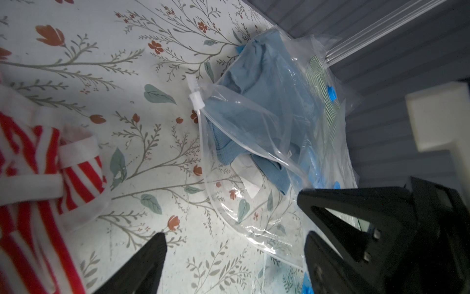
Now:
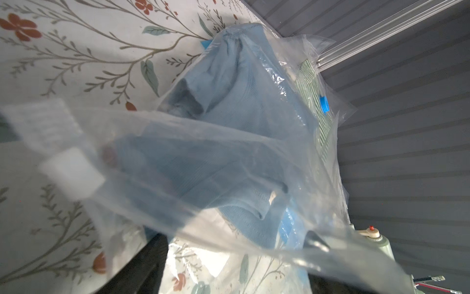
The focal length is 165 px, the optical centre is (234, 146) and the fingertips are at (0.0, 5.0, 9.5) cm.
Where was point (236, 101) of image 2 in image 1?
[262, 87]
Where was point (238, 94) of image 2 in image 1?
[263, 82]
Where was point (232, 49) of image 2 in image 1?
[258, 51]
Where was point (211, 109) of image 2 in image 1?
[245, 91]
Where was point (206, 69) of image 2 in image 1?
[242, 65]
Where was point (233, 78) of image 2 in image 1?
[259, 71]
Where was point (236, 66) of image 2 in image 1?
[261, 63]
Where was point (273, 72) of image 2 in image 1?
[286, 66]
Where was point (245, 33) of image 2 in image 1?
[267, 40]
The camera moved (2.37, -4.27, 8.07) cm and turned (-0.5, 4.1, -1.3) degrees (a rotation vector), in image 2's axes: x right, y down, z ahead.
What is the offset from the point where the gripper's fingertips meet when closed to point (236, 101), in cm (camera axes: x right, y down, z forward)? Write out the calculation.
In image 1: (262, 87)
Lens distortion: small, but non-square pixels can throw off triangulation
Estimated depth ≈ 17.4 cm
Right of the camera ≈ 0.2 cm
Down from the camera ≈ -4.5 cm
From the fingertips = (right, down, depth) - fingertips = (0.2, -4.5, 17.4) - (0.0, 5.0, 9.5) = (0.2, -9.5, 7.9) cm
Would the fingertips close on that exact spot? no
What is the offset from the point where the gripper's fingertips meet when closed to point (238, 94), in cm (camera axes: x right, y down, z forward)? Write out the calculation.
In image 1: (263, 82)
Lens distortion: small
Corrected for the turn = (263, 82) rotated by (0.5, -4.1, 1.3) degrees = (252, 82)
Parallax in x = 252 - 238 = 14 px
Pixels from centre = 252 - 234 = 18 px
Depth = (focal length × move right - pixels from centre × move ahead) / parallax = (165 × 2.37 - 18 × 8.07) / 14 = (391.05 - 145.26) / 14 = 245.79 / 14 = 17.6 cm
Right of the camera ≈ 0.4 cm
Down from the camera ≈ -5.2 cm
From the fingertips = (right, down, depth) - fingertips = (0.4, -5.2, 17.6) - (0.0, 5.0, 9.5) = (0.4, -10.2, 8.1) cm
Would the fingertips close on that exact spot? no
